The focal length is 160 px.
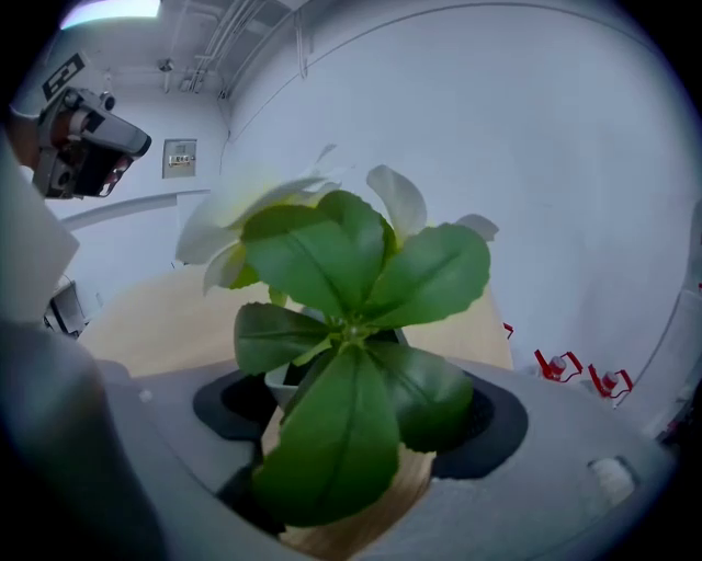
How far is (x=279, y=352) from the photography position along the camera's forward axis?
0.244 ft

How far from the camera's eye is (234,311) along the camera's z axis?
0.238m

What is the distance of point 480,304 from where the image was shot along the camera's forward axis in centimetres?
23.7

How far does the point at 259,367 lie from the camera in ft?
0.233

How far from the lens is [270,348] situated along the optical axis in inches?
2.91
